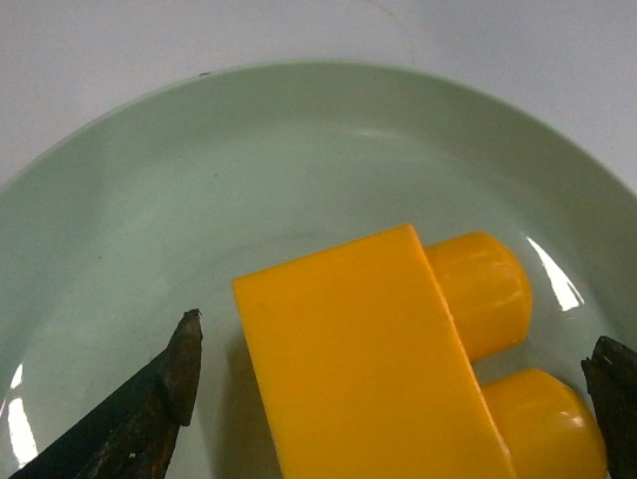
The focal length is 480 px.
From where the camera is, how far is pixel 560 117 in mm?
144

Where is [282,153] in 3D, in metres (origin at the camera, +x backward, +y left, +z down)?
(-0.132, 0.010, -0.024)

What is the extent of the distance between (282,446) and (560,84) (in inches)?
5.50

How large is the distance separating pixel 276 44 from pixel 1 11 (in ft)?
0.297

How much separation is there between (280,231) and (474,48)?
0.090 m

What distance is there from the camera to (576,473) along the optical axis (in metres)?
0.077

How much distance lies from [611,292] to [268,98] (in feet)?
0.329

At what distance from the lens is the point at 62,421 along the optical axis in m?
0.110

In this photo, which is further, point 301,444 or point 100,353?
point 100,353

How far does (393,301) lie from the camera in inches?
3.37

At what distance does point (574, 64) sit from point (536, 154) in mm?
59

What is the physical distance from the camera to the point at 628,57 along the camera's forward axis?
155 mm

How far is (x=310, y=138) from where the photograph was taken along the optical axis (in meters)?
0.132

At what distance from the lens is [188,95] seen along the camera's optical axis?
0.122 metres

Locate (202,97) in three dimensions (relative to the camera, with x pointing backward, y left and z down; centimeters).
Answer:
(-12.3, 2.9, -3.6)

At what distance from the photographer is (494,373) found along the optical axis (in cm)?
11.2

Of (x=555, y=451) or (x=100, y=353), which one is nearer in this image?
(x=555, y=451)

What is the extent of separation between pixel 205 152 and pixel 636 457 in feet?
0.391

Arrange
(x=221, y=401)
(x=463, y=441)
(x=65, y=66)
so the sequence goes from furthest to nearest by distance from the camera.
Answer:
(x=65, y=66) > (x=221, y=401) > (x=463, y=441)

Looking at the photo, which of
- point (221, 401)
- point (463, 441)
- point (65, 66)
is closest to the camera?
point (463, 441)

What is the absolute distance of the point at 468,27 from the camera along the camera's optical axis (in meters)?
0.157

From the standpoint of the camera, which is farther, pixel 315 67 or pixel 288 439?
pixel 315 67

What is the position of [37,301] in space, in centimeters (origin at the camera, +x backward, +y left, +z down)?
(-11.5, 6.7, 1.5)
